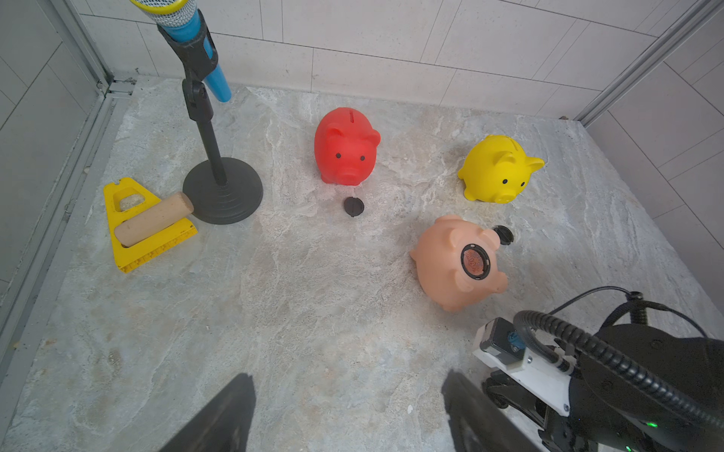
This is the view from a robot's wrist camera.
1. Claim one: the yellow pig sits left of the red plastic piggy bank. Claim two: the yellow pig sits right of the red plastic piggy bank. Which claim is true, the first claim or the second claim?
the second claim
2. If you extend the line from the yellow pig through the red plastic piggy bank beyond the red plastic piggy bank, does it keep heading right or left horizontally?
left
